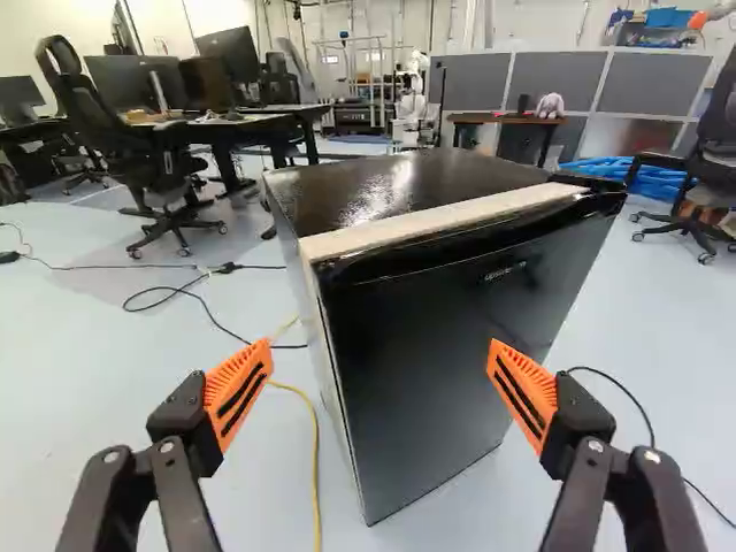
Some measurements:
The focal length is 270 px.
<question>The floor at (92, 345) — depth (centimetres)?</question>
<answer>123.8 centimetres.</answer>
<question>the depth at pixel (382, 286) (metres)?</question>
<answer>It's 0.283 metres away.</answer>
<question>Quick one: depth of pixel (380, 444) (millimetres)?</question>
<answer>About 473 millimetres.</answer>
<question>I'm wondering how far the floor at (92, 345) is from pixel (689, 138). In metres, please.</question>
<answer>That's roughly 5.025 metres.</answer>
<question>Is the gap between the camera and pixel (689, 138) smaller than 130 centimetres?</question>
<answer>nope</answer>
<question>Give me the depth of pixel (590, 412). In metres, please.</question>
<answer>It's 0.114 metres away.</answer>
